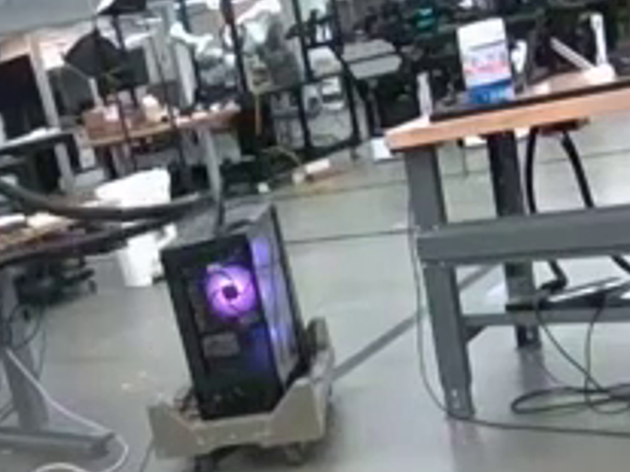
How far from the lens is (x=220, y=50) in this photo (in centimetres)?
498.3

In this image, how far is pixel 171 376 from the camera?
341.7 centimetres

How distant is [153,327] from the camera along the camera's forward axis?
4044mm

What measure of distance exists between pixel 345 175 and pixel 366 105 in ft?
1.151

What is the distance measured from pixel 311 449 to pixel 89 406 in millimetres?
938

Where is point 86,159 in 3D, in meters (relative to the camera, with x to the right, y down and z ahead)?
(-1.067, -0.360, 4.609)

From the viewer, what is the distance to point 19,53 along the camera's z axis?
463.6cm

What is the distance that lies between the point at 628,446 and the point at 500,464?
0.279m

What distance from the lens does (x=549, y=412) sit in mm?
2652

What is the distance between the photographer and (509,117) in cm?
194.9

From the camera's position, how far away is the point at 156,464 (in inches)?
107.56

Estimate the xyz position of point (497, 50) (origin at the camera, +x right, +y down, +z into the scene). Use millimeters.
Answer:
(351, -367, 2195)

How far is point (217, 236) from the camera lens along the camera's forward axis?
2.522 meters

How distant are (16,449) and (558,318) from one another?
5.432 ft

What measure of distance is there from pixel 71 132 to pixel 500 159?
250.3 centimetres

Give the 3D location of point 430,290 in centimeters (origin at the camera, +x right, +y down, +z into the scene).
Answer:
(28.4, 14.8, 269.0)

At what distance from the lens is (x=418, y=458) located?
2.495m
